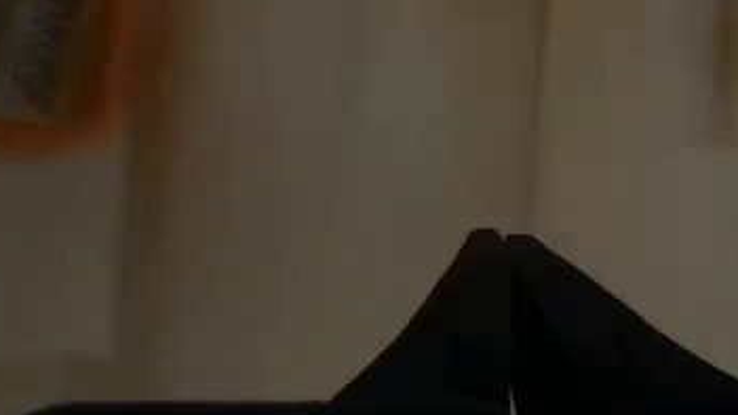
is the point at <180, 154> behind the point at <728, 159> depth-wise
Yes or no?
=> No
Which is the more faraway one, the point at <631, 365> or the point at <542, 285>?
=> point at <542, 285>
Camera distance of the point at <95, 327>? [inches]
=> 8.8
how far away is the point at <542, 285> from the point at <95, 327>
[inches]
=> 6.9
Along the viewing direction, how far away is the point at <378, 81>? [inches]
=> 9.1
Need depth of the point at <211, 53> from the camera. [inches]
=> 8.7
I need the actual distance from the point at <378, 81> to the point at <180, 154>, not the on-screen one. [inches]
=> 2.7
